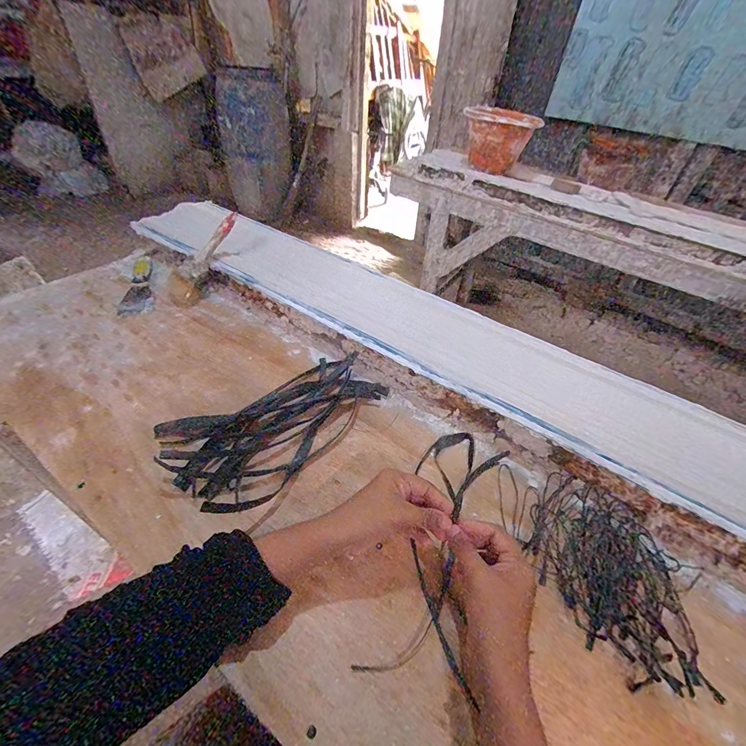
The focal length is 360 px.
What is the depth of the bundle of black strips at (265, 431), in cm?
48.4
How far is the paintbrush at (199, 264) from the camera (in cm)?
69.2
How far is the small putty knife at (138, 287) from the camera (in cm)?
70.8
